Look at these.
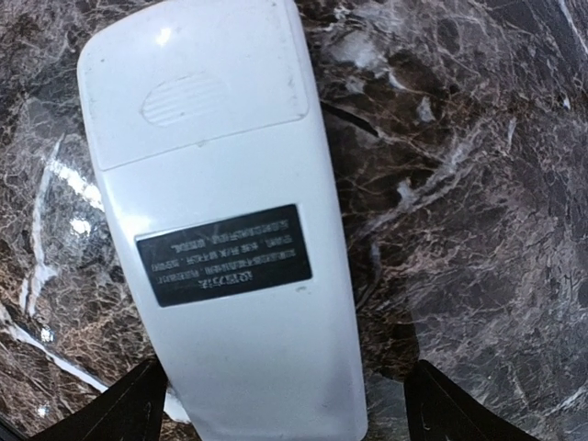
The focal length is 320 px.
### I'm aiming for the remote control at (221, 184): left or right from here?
left

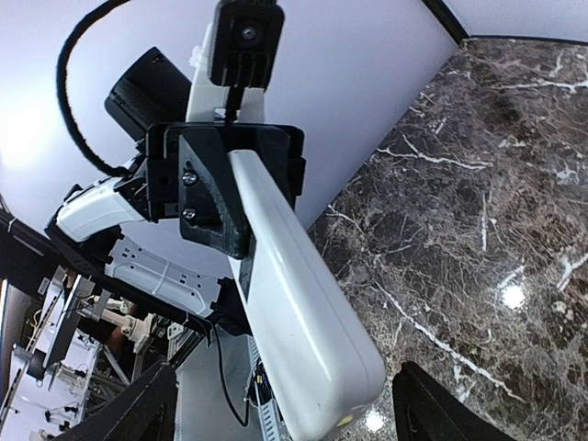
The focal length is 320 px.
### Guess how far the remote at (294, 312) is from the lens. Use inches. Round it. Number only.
3

